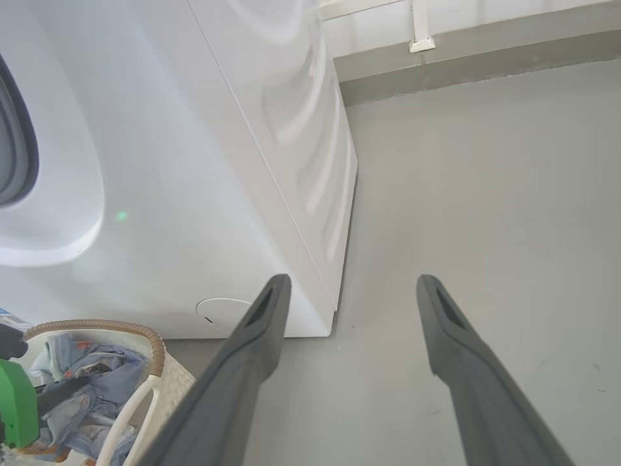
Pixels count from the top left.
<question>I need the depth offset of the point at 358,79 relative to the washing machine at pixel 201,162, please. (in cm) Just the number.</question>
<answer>63.2</answer>
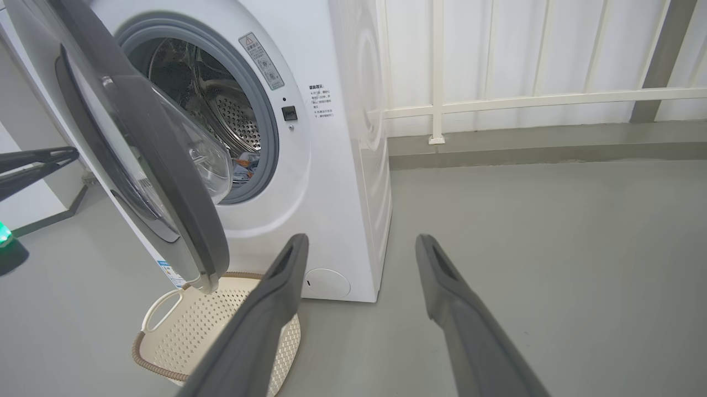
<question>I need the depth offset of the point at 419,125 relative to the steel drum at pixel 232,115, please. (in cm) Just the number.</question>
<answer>48.7</answer>
